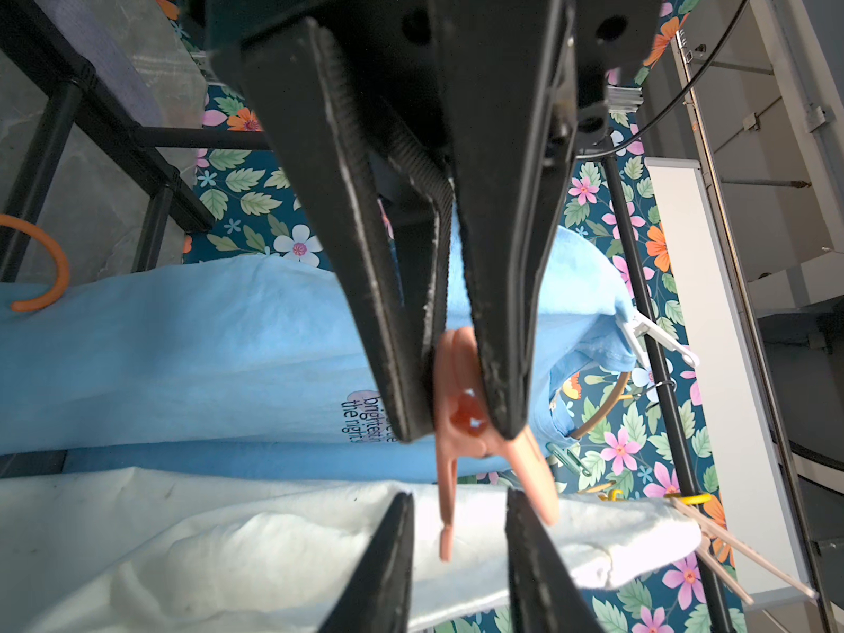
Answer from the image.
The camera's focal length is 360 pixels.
1. How big is the gap between the gripper tips and the clothespin at pixel 638,327 in m? Use a full sentence.
The Euclidean distance from the gripper fingertips to the clothespin at pixel 638,327 is 0.267 m.
